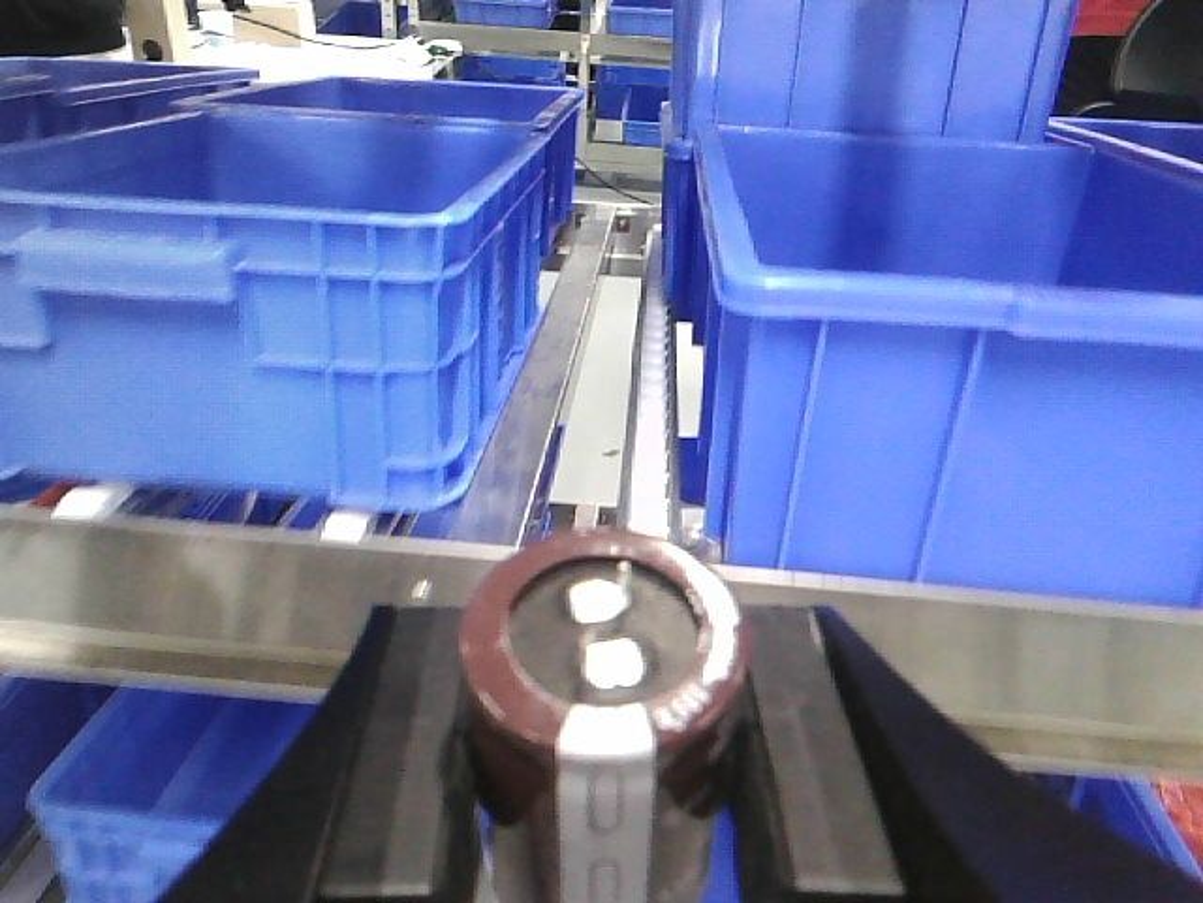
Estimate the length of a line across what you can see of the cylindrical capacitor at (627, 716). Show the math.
Real size ≈ 2.5 cm
Opposite edges: (472, 716), (735, 716)
Apparent size = 735 - 472 = 263 px
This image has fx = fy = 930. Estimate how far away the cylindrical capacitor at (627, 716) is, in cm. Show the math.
Distance = focal length * real size / apparent size = 930 * 2.5 / 263 = 8.8 cm
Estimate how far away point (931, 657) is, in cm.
45.2
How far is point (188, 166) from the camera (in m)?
0.77
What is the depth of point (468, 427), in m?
0.53
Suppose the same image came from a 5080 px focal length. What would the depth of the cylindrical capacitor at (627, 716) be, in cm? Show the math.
Distance = focal length * real size / apparent size = 5080 * 2.5 / 263 = 48.3 cm
